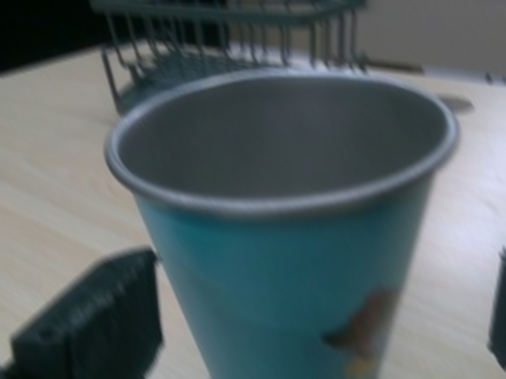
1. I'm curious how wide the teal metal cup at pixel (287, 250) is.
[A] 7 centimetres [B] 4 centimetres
[A]
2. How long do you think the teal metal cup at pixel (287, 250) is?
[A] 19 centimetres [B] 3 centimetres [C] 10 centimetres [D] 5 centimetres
[C]
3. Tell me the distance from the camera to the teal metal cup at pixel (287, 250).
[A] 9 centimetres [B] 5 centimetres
[A]
